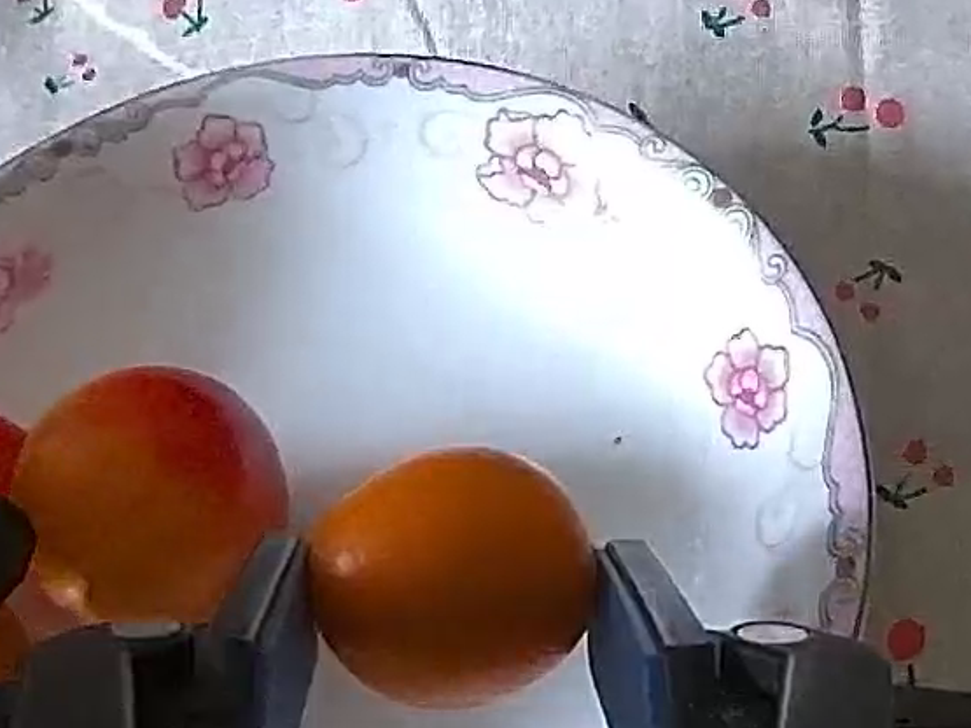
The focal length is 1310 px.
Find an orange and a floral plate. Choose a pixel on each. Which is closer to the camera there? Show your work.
Orange: pixel (452, 576), depth ≈ 12.8 cm
Floral plate: pixel (434, 261), depth ≈ 23.1 cm
Depths: 12.8 < 23.1
Answer: orange
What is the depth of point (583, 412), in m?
0.211
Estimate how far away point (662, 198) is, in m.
0.209
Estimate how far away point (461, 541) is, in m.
0.130
